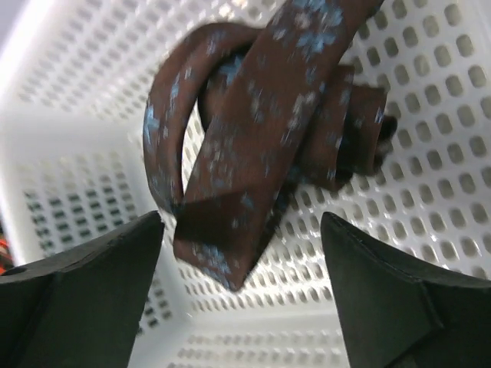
- Say someone nudges the basket @ (x=80, y=60) straight toward the middle of the picture. Would it slide left or right?
A: left B: right
- B: right
- If you stood where the camera is, facing the same way, which way, left or right, would you turn your head to look straight at the basket @ (x=80, y=60)?
A: right B: left
- B: left
